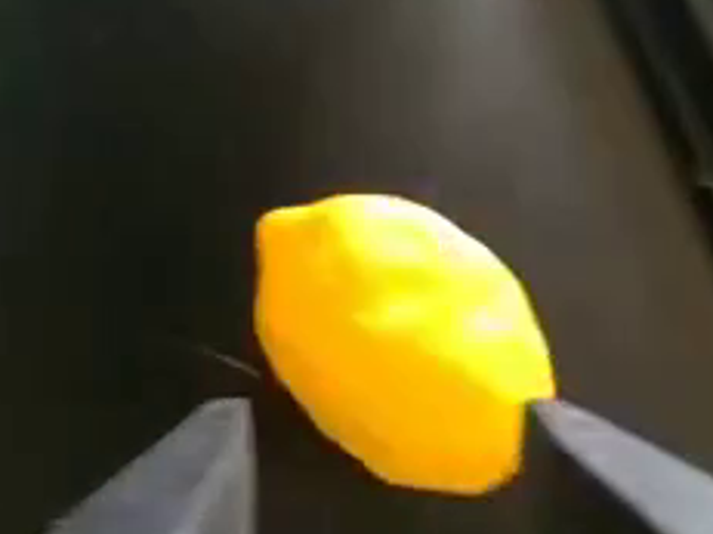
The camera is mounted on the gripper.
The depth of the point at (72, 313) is 21.2 cm.
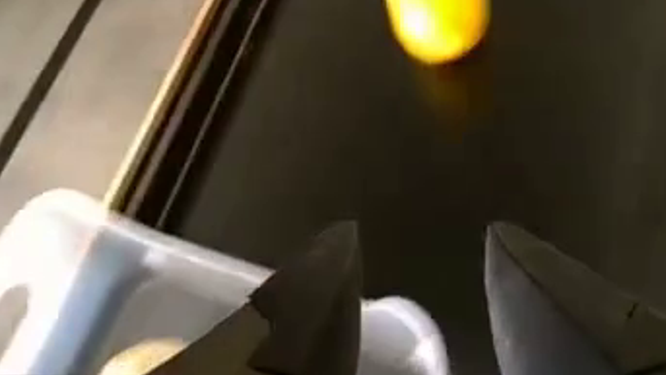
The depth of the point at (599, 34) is 30.3 cm.
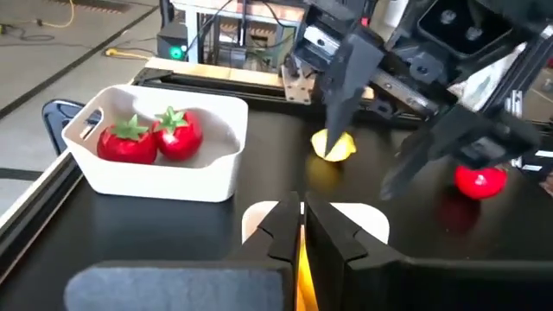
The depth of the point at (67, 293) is 3.5 cm.
